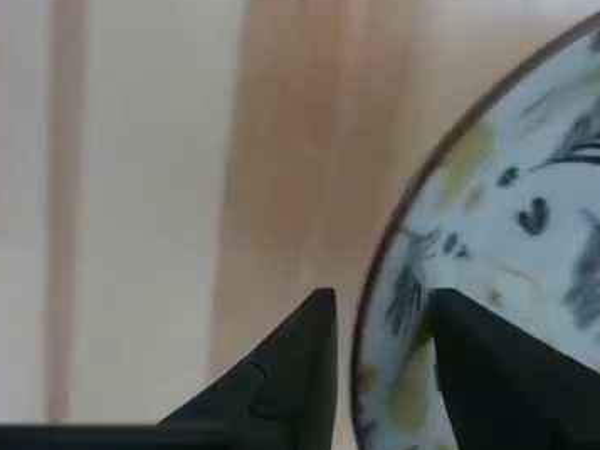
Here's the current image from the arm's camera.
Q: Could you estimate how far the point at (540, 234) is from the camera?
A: Its depth is about 12.3 centimeters.
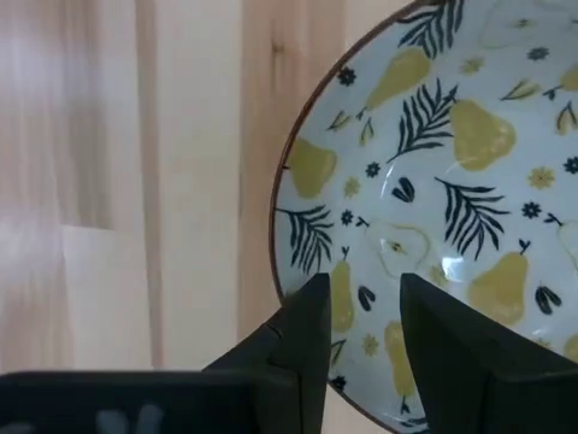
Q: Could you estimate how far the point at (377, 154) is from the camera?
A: Its depth is about 13.0 centimeters.
